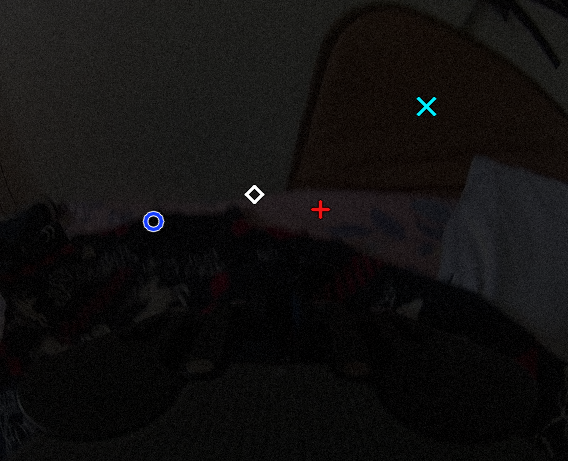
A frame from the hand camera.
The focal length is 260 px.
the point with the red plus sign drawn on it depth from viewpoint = 0.283 m
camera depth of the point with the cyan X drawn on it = 0.226 m
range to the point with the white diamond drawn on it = 0.382 m
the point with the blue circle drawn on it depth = 0.298 m
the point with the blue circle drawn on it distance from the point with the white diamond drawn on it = 0.149 m
